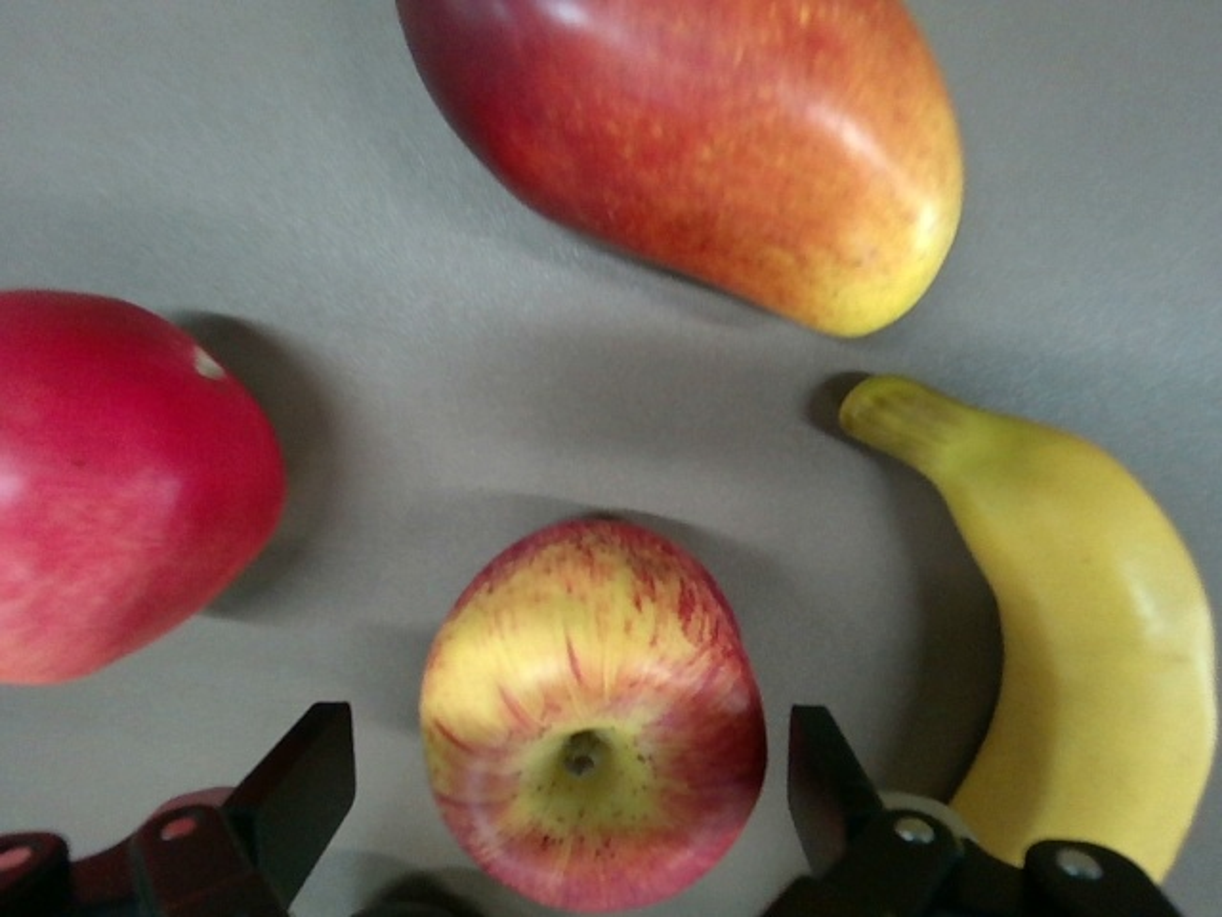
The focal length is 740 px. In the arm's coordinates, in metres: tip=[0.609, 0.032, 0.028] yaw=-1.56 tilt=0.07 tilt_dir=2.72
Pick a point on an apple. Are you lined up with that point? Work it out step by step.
Apple: pixel (592, 711)
Where the gripper would land: (570, 746)
Offset right in the picture ≈ 0.008 m
Offset up in the picture ≈ 0.025 m
Picture right, in the arm's axes = (cos(yaw), sin(yaw)) = (cos(-1.56), sin(-1.56)) = (0.011, -1.000)
Picture up, in the arm's axes = (-sin(yaw), cos(yaw)) = (1.000, 0.011)
Move = offset right * picture right + offset up * picture up = 0.008 * (0.011, -1.000) + 0.025 * (1.000, 0.011) = (0.025, -0.008) m
New position = tip + move = (0.609, 0.032) + (0.025, -0.008) = (0.634, 0.024) m
Length of the move = sqrt(0.025^2 + (-0.008)^2) = 0.026 m
Lined up (within 0.02 m)? 0.026 >= 0.02, so no
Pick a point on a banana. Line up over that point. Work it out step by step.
Banana: pixel (1096, 749)
Where the gripper would land: (570, 746)
Offset right in the picture ≈ 0.114 m
Offset up in the picture ≈ 0.000 m
Picture right, in the arm's axes = (cos(yaw), sin(yaw)) = (cos(-1.56), sin(-1.56)) = (0.011, -1.000)
Picture up, in the arm's axes = (-sin(yaw), cos(yaw)) = (1.000, 0.011)
Move = offset right * picture right + offset up * picture up = 0.114 * (0.011, -1.000) + 0.000 * (1.000, 0.011) = (0.001, -0.114) m
New position = tip + move = (0.609, 0.032) + (0.001, -0.114) = (0.610, -0.082) m
Length of the move = sqrt(0.001^2 + (-0.114)^2) = 0.114 m
Lined up already (within 0.02 m)? 0.114 >= 0.02, so no
